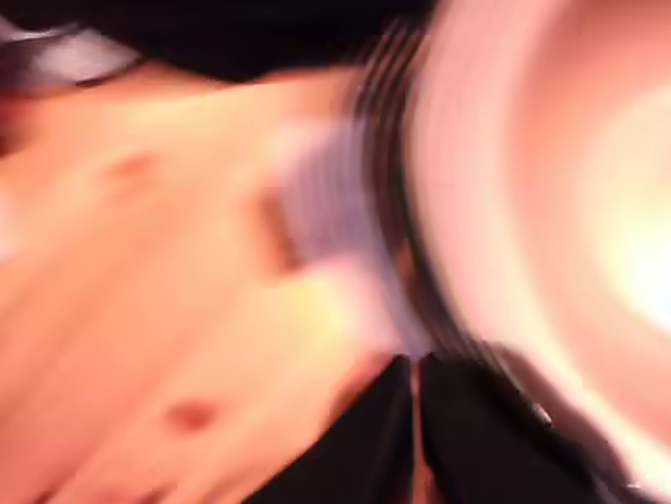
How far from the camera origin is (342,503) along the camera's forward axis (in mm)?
85

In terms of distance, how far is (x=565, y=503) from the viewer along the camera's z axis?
0.081m

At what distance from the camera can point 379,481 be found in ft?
0.308

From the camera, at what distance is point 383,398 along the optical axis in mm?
113

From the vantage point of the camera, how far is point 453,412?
0.106 meters

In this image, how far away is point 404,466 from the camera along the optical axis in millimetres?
114

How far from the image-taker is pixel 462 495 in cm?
8.8
